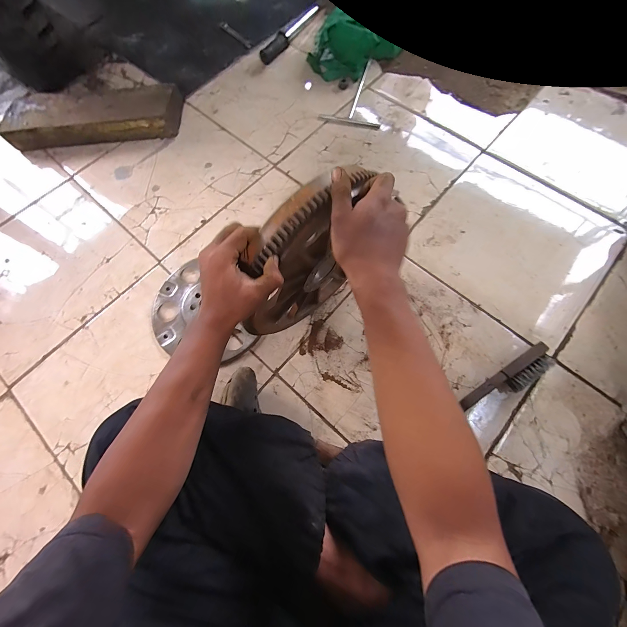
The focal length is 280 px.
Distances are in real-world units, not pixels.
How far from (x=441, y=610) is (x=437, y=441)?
0.368ft

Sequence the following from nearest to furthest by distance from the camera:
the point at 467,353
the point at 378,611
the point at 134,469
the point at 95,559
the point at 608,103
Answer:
the point at 95,559, the point at 134,469, the point at 378,611, the point at 467,353, the point at 608,103

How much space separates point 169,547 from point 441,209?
818 millimetres

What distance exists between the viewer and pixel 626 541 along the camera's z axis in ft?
1.550

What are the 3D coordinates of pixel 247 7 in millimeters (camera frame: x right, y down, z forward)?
(-232, -1077, 973)

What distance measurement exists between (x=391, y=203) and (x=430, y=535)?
320mm

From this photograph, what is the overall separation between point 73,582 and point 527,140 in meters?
1.152

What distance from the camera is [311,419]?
21.94 inches

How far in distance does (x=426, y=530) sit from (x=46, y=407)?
0.739 m

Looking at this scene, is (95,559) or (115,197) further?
(115,197)

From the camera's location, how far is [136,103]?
756mm

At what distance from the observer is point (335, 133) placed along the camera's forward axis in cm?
79.7

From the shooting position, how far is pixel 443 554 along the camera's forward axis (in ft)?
0.749

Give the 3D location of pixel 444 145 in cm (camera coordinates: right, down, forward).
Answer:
(36.0, -46.1, 75.9)

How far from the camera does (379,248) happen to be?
0.288m

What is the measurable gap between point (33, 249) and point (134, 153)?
1.229 feet

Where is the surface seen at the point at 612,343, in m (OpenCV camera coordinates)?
(0.624, 0.063, 0.578)

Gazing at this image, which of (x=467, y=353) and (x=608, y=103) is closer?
(x=467, y=353)

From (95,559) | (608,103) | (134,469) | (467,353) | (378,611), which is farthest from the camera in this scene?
(608,103)

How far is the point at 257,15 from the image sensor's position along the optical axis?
953mm

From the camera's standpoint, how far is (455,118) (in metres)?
0.791

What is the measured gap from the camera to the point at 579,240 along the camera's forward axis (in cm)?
64.6
